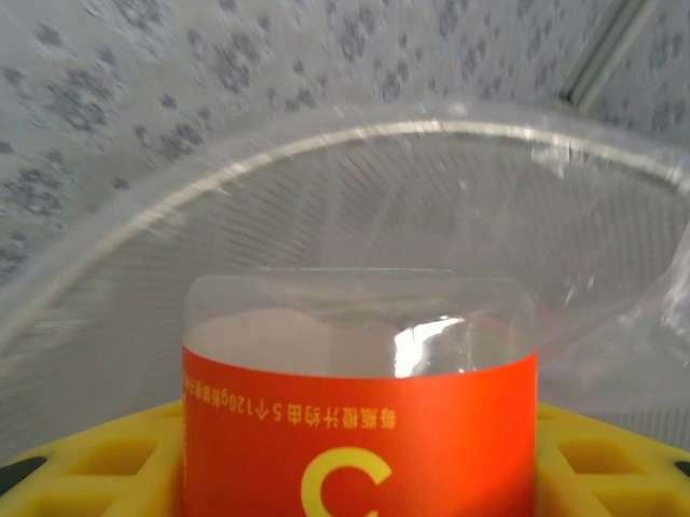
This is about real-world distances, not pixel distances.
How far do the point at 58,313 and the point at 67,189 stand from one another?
0.981 feet

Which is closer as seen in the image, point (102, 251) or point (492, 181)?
point (102, 251)

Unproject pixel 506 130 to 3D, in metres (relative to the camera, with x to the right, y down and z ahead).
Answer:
(0.052, -0.043, 0.140)

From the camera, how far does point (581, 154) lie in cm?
13.8

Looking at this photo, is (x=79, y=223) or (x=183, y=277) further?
(x=79, y=223)

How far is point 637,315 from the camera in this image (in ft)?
0.508

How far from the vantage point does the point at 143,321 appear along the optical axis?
0.394ft

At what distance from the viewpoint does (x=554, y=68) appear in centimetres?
61.1

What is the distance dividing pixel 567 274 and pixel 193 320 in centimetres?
14.6

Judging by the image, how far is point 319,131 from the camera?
0.132 metres

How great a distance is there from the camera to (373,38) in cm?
39.3

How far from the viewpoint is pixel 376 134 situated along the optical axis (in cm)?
13.5

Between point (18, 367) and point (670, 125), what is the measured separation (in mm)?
756

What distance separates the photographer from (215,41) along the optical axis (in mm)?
315

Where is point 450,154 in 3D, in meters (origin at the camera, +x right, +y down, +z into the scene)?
(0.034, -0.036, 0.143)

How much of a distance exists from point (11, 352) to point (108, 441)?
0.124 ft

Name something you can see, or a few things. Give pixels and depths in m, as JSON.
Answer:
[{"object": "orange-labelled bottle", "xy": [361, 432], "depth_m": 0.052}]

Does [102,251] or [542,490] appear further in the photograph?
[102,251]
